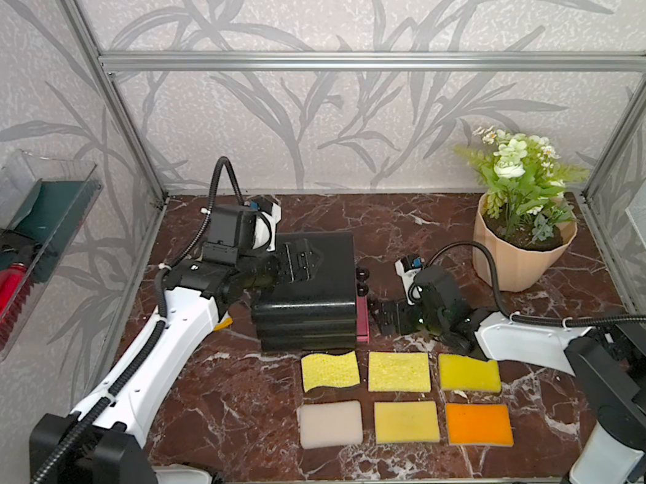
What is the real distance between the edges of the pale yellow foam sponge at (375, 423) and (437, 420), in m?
0.116
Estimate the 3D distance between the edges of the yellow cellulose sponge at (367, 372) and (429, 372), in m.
0.123
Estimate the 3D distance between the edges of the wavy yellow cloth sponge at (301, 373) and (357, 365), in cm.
11.1
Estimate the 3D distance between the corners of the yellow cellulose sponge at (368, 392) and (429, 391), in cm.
11.9
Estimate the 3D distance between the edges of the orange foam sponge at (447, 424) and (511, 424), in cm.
11.8
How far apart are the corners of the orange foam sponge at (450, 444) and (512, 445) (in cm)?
11.1
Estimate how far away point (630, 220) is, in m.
0.908
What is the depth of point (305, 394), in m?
0.882
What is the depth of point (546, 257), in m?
0.903
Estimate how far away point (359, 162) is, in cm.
120.1
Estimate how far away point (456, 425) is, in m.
0.839
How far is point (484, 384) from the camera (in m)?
0.875
